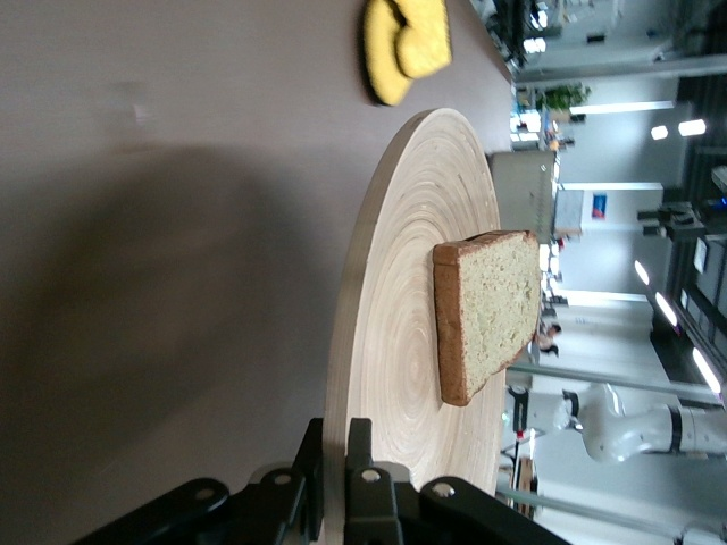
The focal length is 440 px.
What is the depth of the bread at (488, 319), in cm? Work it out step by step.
Real size ≈ 10.8 cm
Edge pixels: (484, 233), (491, 375)
Size in pixels = √((491 − 484)² + (375 − 233)²) = 142 px
Depth = focal length × real size ÷ size in pixels = 440 × 10.8 ÷ 142 = 33.5 cm
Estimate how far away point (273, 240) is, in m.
0.305
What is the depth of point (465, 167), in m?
0.297
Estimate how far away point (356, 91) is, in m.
0.412
